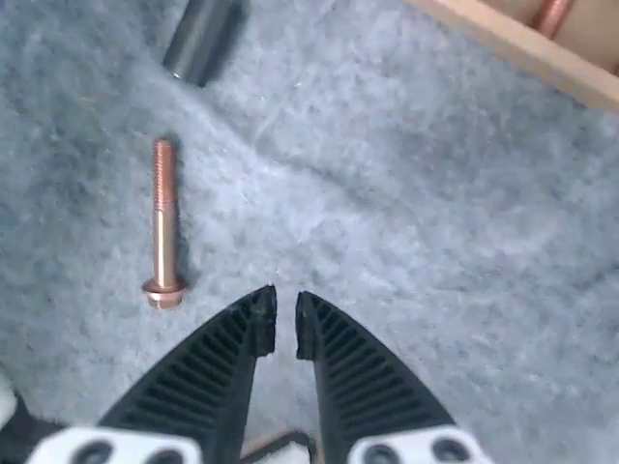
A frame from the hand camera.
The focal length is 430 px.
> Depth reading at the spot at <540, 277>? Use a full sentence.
From the lens, the spot at <540, 277> is about 8.0 inches away.
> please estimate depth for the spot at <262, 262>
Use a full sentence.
Measured from the camera, the spot at <262, 262> is 8.1 inches away.
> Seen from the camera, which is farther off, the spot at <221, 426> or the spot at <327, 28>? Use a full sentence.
Of the spot at <221, 426> and the spot at <327, 28>, the more remote from the camera is the spot at <327, 28>.
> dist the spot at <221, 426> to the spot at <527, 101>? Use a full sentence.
The estimated distance from the spot at <527, 101> to the spot at <221, 426> is 6.6 inches.
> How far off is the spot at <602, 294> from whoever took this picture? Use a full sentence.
In camera coordinates, the spot at <602, 294> has a depth of 8.1 inches.
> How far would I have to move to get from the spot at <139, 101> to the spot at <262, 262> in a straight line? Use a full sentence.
The actual distance between the spot at <139, 101> and the spot at <262, 262> is close to 3.4 inches.
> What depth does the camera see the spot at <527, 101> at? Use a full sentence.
The camera sees the spot at <527, 101> at a depth of 7.1 inches.
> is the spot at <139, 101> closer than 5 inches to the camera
nope
